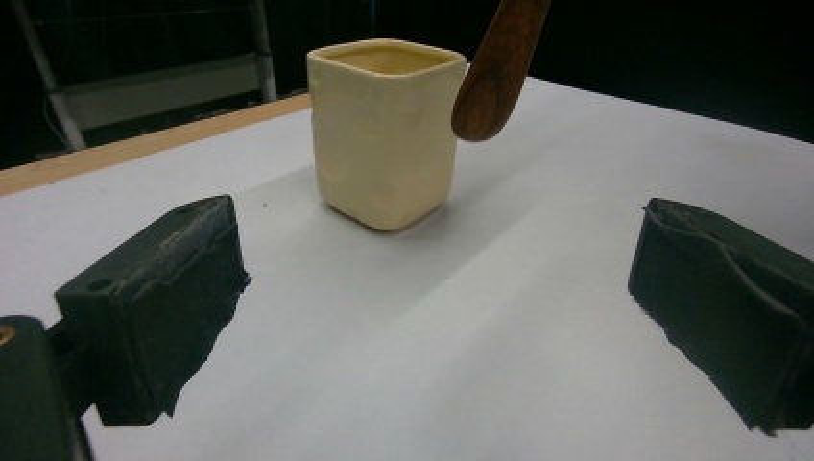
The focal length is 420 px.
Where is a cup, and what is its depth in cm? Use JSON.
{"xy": [383, 81], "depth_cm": 23.0}
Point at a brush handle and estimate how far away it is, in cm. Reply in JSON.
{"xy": [498, 70], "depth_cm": 20.0}
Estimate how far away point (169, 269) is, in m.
0.063
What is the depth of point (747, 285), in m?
0.064
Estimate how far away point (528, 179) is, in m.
0.376
